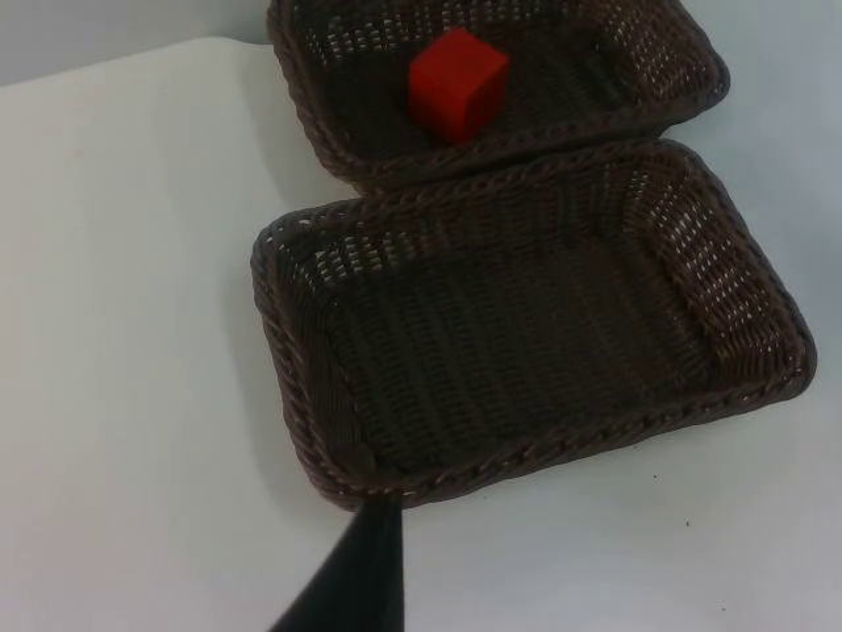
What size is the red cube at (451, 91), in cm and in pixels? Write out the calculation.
Physical size ≈ 6.8 cm
Opposite edges: (429, 128), (483, 42)
Size in the image = √((483 - 429)² + (128 - 42)²) = 102 px
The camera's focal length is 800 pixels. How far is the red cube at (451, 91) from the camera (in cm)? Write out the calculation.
Depth = focal length × physical size / size in the image = 800 × 6.8 / 102 = 53.3 cm
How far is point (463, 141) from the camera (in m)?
0.572
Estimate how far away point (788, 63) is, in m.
0.671
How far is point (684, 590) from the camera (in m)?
0.444
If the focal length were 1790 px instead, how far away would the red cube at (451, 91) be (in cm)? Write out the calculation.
Depth = focal length × physical size / size in the image = 1790 × 6.8 / 102 = 119.3 cm
